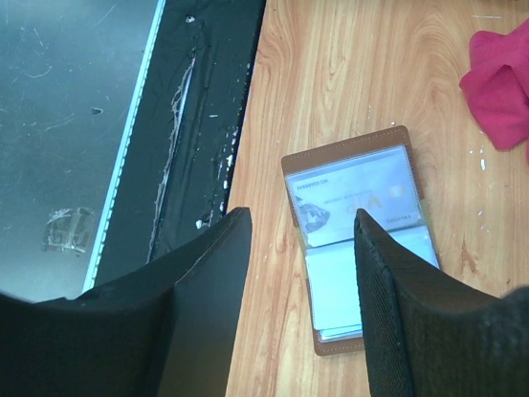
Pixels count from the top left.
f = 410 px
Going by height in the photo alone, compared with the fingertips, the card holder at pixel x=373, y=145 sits higher.
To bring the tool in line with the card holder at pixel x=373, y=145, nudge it right.
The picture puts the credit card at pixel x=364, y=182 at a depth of 310 millimeters.
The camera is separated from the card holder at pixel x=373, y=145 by 308 millimeters.
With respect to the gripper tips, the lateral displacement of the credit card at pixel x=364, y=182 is 43 millimeters right.
